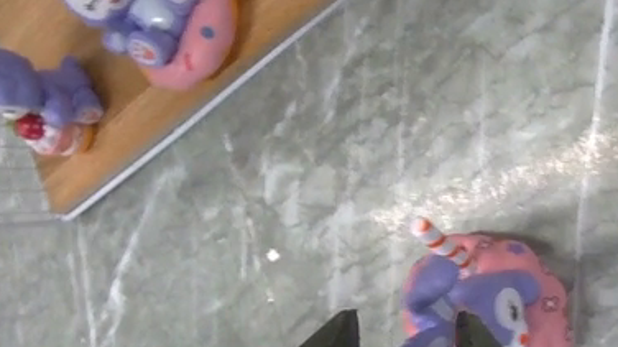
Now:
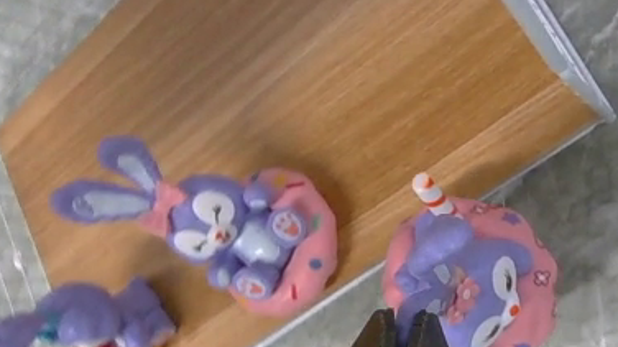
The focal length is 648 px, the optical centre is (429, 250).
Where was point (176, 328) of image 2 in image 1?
[104, 109]
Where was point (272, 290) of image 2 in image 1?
[166, 58]
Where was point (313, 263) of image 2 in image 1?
[204, 31]
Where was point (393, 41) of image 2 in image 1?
out of view
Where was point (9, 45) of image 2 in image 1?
out of view
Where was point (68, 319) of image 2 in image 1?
out of view
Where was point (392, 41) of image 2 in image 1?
out of view
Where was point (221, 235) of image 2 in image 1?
out of view
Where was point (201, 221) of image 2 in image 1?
out of view
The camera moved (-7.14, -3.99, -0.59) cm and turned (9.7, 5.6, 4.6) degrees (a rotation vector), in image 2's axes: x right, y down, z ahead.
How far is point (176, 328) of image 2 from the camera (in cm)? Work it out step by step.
In image 1: (104, 109)
Lens distortion: small
Corrected for the turn = (104, 109) rotated by (-9.7, -5.6, -4.6) degrees = (21, 246)
Parallax in x = 21 - 176 = -155 px
Pixels from centre = 21 - 429 = -408 px
Depth = (focal length × move right - pixels from centre × move ahead) / parallax = (648 × (-7.14) - (-408) × (-0.59)) / (-155) = (-4626.72 - 240.72) / (-155) = -4867.44 / (-155) = 31.4 cm
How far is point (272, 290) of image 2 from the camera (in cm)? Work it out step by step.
In image 1: (166, 58)
Lens distortion: small
Corrected for the turn = (166, 58) rotated by (-9.7, -5.6, -4.6) degrees = (88, 191)
Parallax in x = 88 - 272 = -184 px
Pixels from centre = 88 - 429 = -341 px
Depth = (focal length × move right - pixels from centre × move ahead) / parallax = (648 × (-7.14) - (-341) × (-0.59)) / (-184) = (-4626.72 - 201.19) / (-184) = -4827.91 / (-184) = 26.2 cm
